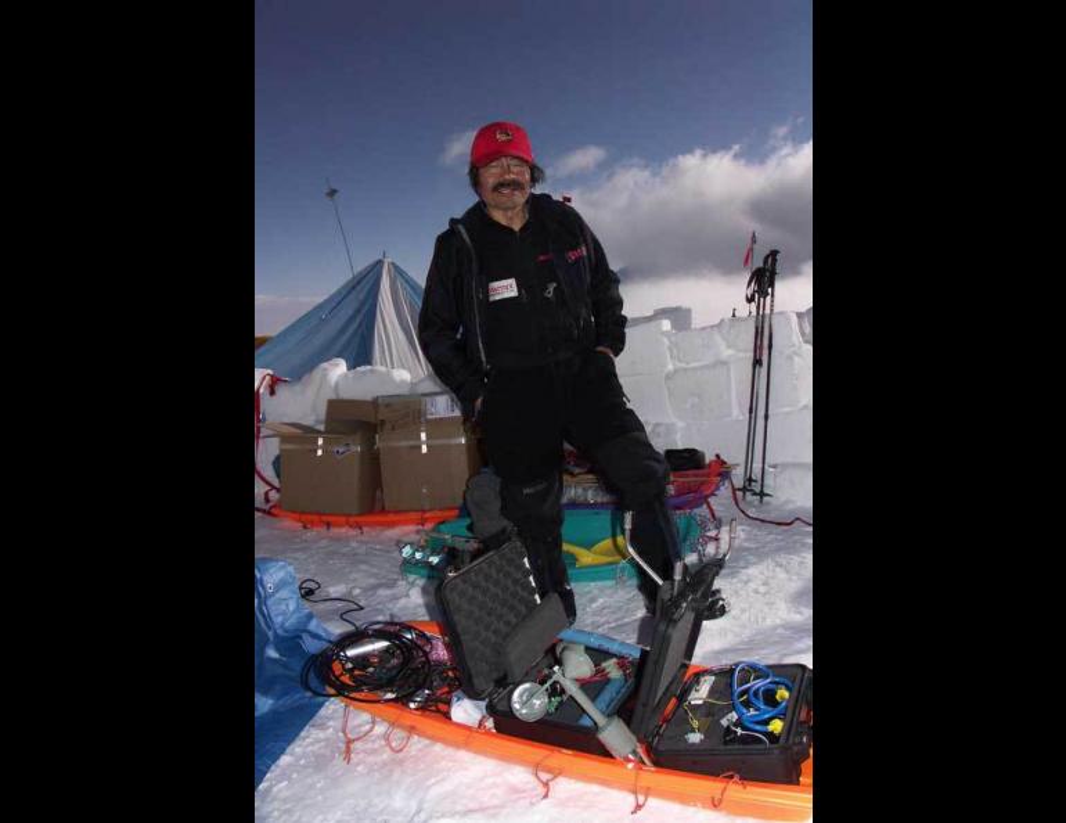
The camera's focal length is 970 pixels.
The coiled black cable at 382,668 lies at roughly 2.5 m from the camera.
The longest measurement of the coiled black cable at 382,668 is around 0.4 m.
